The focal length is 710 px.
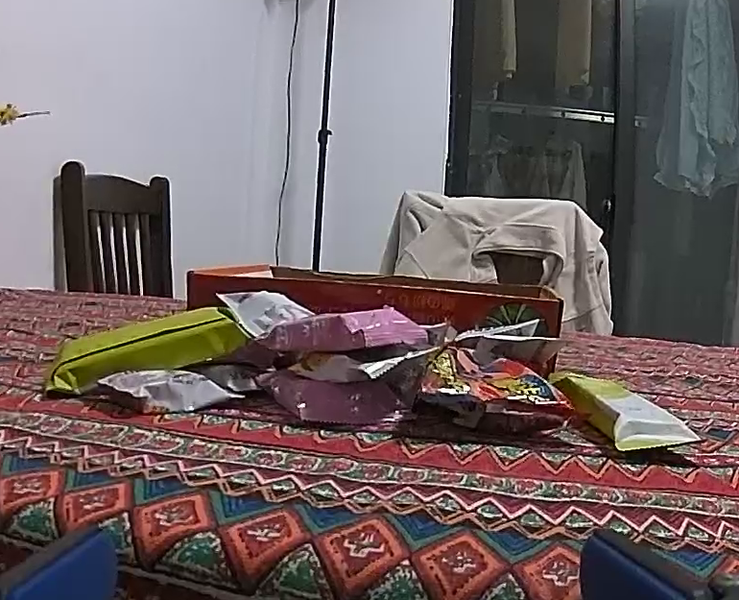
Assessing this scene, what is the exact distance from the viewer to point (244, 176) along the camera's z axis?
2.027m

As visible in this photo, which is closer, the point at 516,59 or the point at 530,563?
the point at 530,563

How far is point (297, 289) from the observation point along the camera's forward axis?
0.602 metres

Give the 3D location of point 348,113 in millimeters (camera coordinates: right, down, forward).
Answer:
(-64, -603, 2250)

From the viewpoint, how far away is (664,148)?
7.650 feet

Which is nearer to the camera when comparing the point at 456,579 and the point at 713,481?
the point at 456,579

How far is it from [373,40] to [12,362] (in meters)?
1.966

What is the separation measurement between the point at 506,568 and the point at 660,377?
0.465 m

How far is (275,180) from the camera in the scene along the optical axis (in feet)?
7.220

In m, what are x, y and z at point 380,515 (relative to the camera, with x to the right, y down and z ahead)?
(0.004, 0.083, 0.267)

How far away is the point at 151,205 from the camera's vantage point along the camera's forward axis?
1515 mm

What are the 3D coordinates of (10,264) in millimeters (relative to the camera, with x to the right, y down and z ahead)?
(-601, -70, 1088)

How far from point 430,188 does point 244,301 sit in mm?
1828

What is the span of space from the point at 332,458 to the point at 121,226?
1179mm

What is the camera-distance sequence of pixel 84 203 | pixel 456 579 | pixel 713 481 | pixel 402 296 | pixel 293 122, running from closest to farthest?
pixel 456 579 → pixel 713 481 → pixel 402 296 → pixel 84 203 → pixel 293 122

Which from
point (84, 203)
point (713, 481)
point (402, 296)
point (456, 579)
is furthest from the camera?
point (84, 203)

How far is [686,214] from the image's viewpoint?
236.2 centimetres

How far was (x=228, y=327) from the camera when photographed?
0.465m

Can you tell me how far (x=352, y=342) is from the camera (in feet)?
1.346

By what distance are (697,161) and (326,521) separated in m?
2.445

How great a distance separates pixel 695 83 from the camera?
227.8 centimetres
